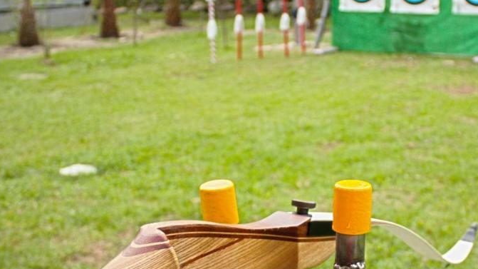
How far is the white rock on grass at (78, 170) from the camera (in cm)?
409.8
